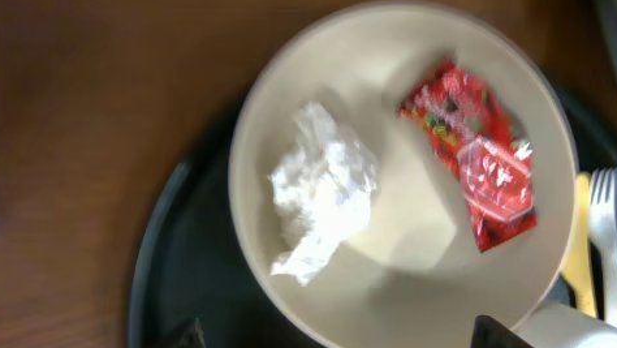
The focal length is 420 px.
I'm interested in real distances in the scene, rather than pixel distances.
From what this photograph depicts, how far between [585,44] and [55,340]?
421 mm

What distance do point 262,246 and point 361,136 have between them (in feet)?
0.344

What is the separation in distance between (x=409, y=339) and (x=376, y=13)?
190 mm

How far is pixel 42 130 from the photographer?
0.269 m

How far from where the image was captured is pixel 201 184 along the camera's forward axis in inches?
10.57

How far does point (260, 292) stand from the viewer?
26.5cm

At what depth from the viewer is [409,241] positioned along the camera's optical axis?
0.278 metres

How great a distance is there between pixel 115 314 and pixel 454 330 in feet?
0.664

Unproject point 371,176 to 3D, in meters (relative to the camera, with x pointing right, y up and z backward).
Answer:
(0.037, -0.002, -0.243)

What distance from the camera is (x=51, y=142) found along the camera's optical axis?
26.8 cm

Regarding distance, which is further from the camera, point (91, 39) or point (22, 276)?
point (91, 39)

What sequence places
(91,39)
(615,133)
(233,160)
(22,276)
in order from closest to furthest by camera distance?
(233,160), (22,276), (91,39), (615,133)

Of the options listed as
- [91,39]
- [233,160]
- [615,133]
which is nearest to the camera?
[233,160]

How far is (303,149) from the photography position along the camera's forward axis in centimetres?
24.6

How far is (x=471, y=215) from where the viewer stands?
0.889ft

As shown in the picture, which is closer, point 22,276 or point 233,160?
point 233,160

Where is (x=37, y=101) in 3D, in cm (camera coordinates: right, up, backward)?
(-16.5, 4.4, -27.1)

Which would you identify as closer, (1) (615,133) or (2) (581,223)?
(2) (581,223)

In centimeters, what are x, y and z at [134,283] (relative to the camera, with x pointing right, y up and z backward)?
(-9.8, -6.2, -24.6)

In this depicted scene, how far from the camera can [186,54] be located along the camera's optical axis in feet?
0.936

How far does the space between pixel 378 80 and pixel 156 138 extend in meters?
0.149

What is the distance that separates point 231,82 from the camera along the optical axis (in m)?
0.286

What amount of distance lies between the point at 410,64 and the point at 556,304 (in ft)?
0.575
